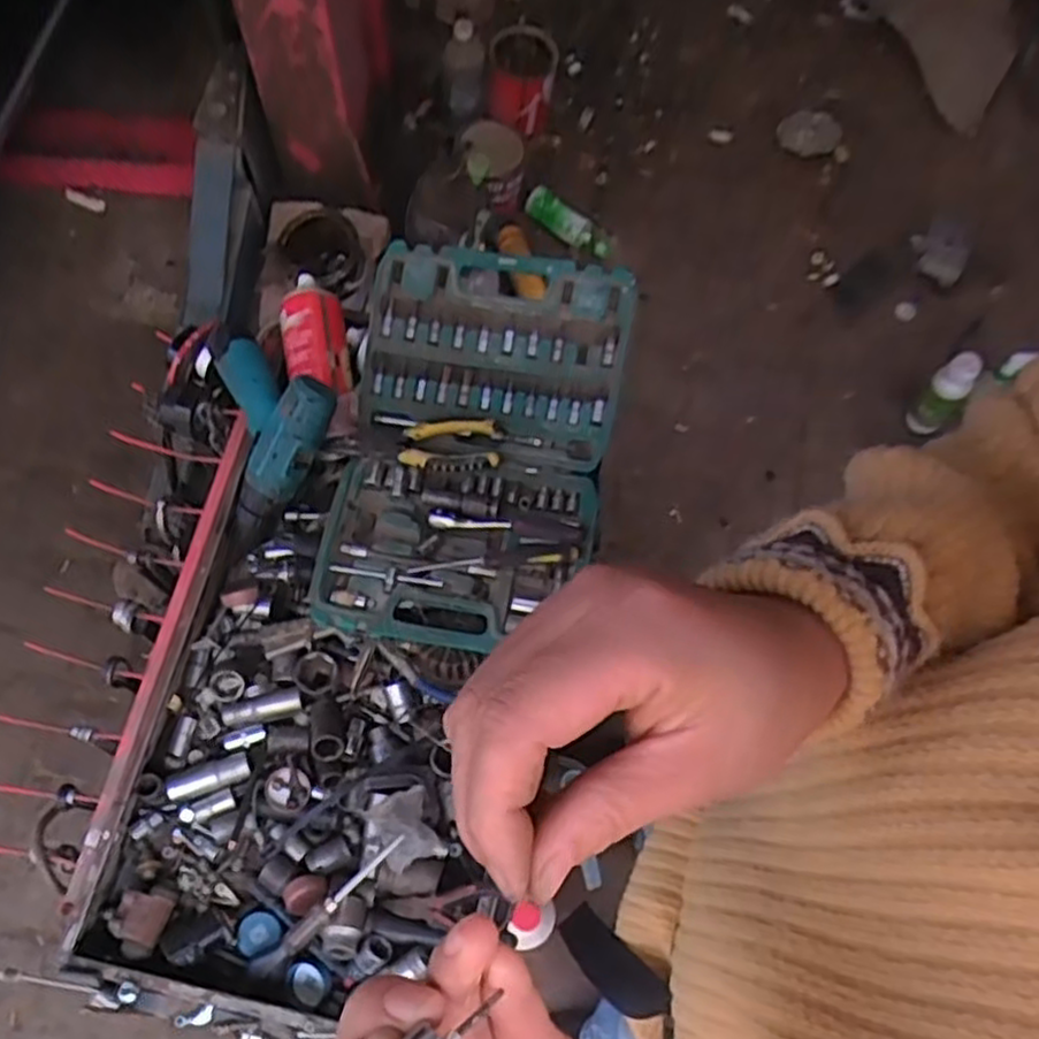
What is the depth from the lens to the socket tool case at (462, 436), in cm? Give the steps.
Edge pixels: (553, 258), (475, 663)
Real span across the line of sight ≈ 38.3 cm
Span in pixels = √((553 - 475)² + (663 - 258)²) = 412 px
Focal length ≈ 810 px
Distance from the camera = focal length × real span / span in pixels = 810 × 38.3 / 412 = 75.3 cm
